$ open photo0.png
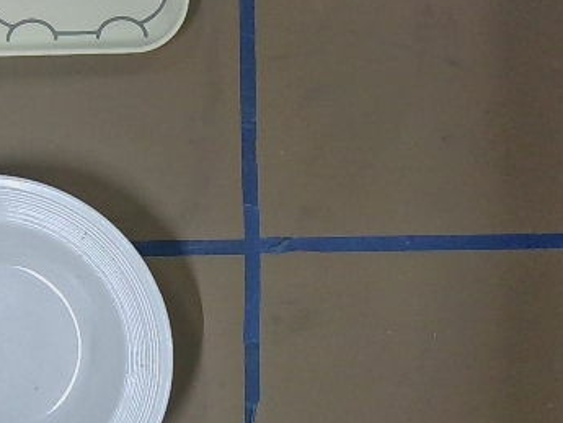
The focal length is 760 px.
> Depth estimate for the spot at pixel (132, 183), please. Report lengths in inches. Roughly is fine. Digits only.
19
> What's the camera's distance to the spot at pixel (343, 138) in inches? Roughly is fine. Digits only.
19
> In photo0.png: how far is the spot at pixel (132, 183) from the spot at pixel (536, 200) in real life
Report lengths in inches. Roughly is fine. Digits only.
10
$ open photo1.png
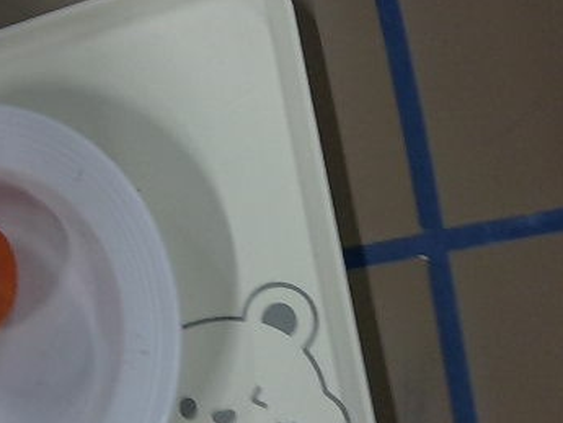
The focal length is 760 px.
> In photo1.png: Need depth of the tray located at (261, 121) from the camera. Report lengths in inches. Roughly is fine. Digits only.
14
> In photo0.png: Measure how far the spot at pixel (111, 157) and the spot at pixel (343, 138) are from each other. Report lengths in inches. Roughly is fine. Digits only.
6
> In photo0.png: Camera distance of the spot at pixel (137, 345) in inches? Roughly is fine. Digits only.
18
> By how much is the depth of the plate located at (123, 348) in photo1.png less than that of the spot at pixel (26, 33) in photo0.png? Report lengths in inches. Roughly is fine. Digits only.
4
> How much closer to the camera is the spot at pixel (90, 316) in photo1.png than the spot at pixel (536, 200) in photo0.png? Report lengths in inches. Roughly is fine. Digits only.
5
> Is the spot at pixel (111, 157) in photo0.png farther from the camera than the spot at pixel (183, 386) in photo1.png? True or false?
true
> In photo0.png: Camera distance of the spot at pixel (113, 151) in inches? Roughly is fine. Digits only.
19
